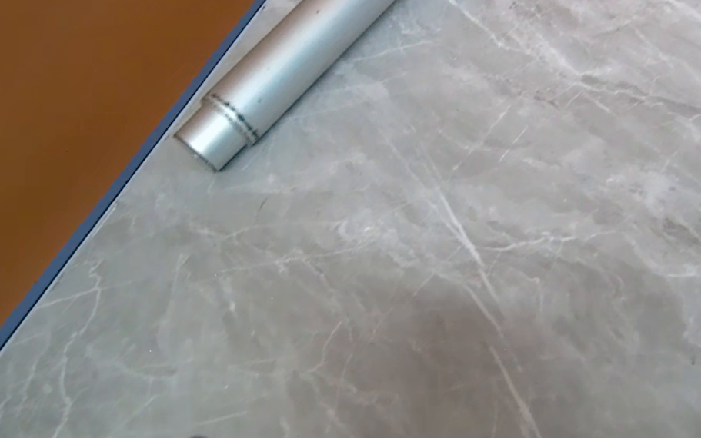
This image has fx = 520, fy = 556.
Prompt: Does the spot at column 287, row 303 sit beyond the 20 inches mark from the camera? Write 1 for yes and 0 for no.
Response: 0

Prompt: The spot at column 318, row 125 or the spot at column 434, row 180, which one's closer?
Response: The spot at column 434, row 180.

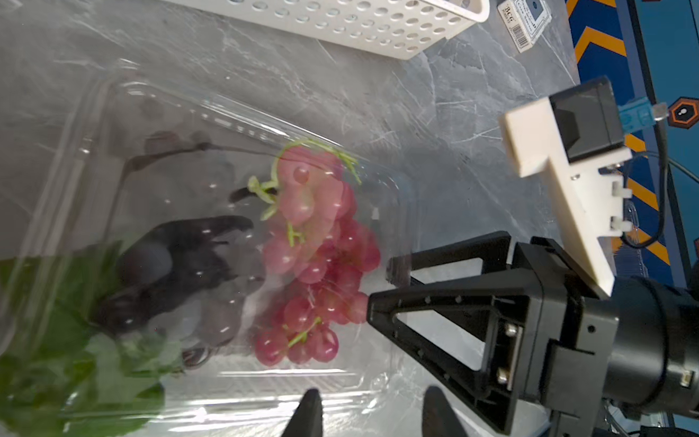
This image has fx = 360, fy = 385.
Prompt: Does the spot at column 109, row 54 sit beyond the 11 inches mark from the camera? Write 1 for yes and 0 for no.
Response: 0

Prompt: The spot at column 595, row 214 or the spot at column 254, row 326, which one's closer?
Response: The spot at column 595, row 214.

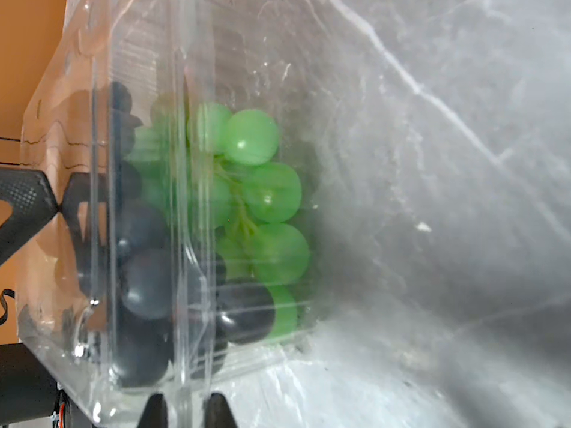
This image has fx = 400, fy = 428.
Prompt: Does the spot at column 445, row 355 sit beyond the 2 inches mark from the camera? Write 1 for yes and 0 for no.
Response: 1

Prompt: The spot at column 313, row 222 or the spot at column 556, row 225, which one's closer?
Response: The spot at column 556, row 225.

